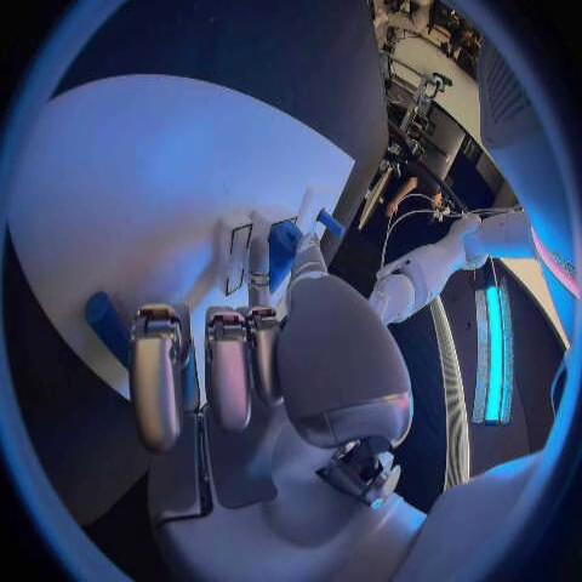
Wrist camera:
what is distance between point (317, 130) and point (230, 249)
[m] 0.125 m
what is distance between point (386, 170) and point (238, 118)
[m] 1.749 m
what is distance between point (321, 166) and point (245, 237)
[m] 0.130 m
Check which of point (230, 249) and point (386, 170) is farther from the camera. Point (386, 170)
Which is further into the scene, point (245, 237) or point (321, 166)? Point (321, 166)
